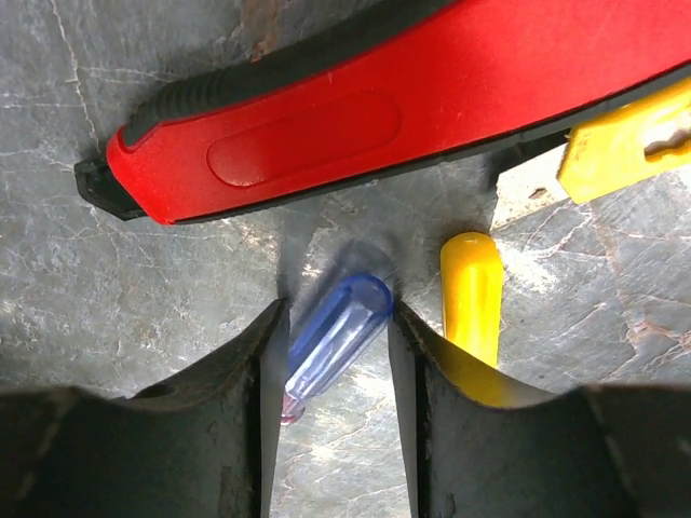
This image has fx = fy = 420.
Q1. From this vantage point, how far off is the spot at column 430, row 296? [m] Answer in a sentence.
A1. From where the picture was taken, the spot at column 430, row 296 is about 0.147 m away.

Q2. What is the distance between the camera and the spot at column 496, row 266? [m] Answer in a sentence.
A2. The range from the camera to the spot at column 496, row 266 is 0.117 m.

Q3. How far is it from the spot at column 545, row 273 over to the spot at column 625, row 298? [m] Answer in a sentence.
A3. The real-world distance between the spot at column 545, row 273 and the spot at column 625, row 298 is approximately 0.032 m.

